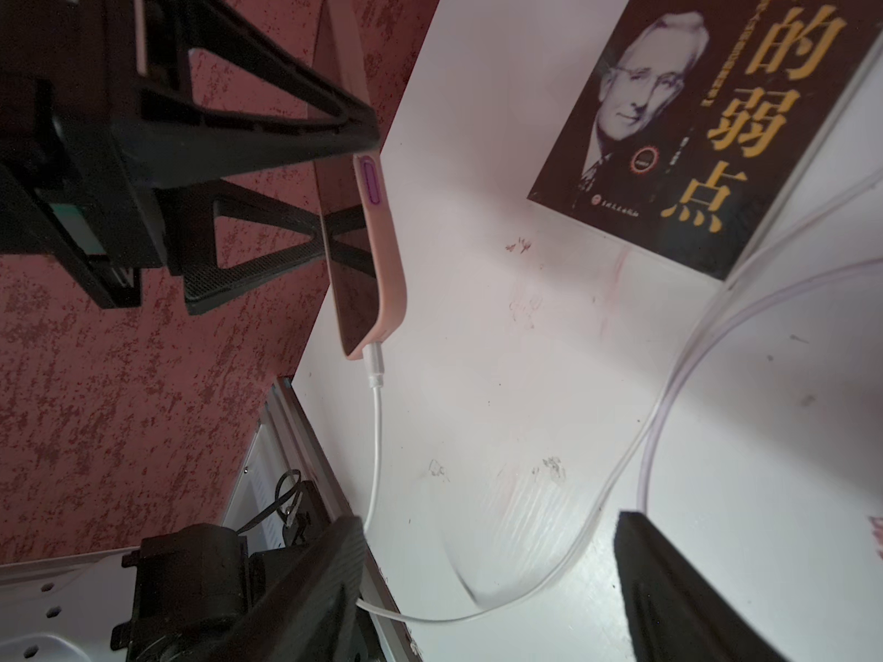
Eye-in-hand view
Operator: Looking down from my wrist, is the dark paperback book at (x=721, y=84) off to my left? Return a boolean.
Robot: false
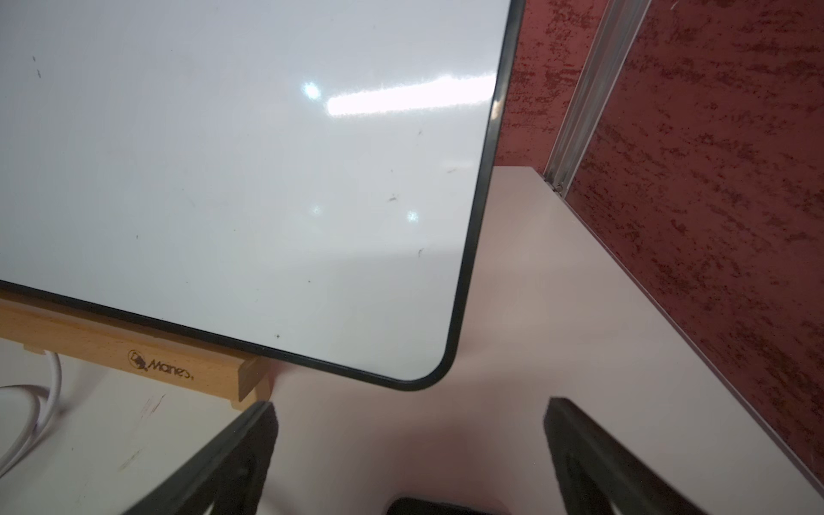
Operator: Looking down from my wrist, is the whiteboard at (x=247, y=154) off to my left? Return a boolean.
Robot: true
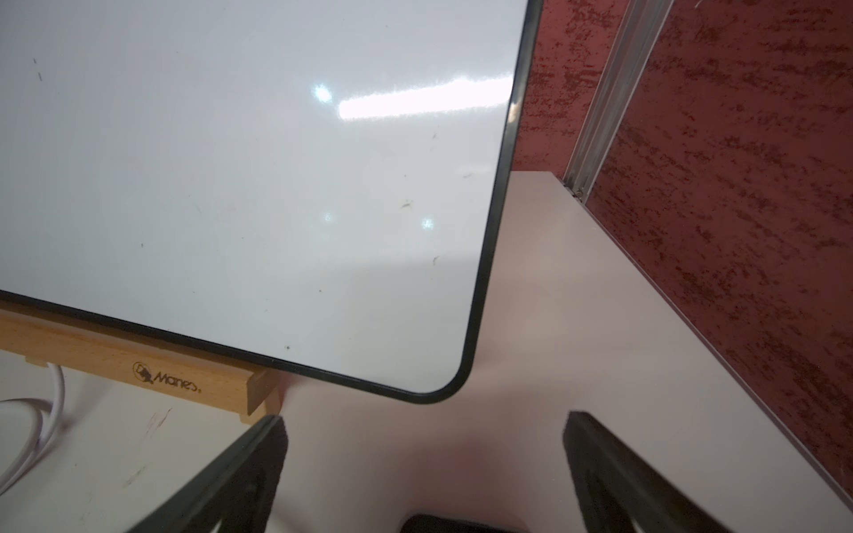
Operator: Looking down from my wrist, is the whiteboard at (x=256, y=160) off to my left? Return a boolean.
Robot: true
